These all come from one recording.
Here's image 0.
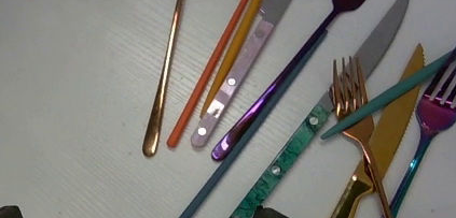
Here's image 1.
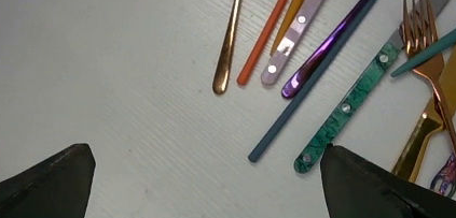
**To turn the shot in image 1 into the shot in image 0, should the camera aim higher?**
yes

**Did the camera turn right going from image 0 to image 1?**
no

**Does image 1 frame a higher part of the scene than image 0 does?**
no

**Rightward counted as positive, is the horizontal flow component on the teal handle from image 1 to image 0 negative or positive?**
negative

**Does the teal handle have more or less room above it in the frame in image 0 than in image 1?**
more

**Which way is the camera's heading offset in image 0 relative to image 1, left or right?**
right

